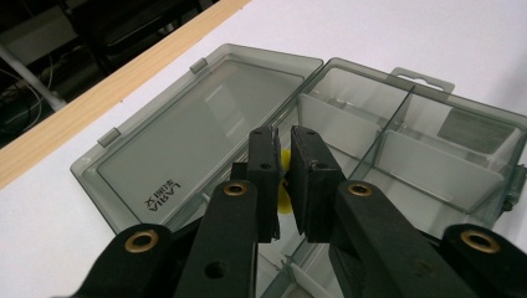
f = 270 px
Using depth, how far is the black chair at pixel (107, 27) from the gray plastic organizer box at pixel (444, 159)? 43.0 inches
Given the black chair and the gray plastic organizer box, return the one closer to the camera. the gray plastic organizer box
